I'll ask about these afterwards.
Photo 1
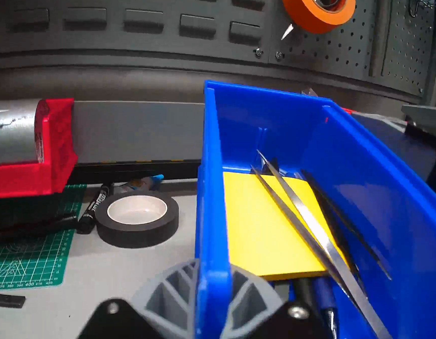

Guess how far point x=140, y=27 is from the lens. approx. 31.4 centimetres
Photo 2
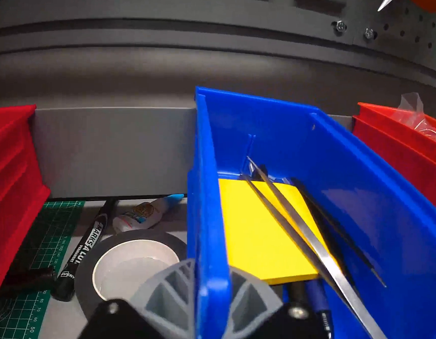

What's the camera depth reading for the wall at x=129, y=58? approx. 27.3 centimetres
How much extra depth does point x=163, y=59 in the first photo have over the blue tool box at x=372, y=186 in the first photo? approx. 19.7 centimetres
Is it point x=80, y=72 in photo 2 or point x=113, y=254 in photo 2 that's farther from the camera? point x=80, y=72 in photo 2
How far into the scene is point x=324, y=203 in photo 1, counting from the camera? approx. 18.3 centimetres
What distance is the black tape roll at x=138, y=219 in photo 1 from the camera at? approx. 30.4 centimetres
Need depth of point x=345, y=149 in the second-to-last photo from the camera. approx. 17.6 centimetres
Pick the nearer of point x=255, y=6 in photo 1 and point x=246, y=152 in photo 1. point x=246, y=152 in photo 1
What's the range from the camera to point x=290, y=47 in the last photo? approx. 22.8 centimetres
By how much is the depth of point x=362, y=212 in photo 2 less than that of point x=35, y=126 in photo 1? 5.1 centimetres
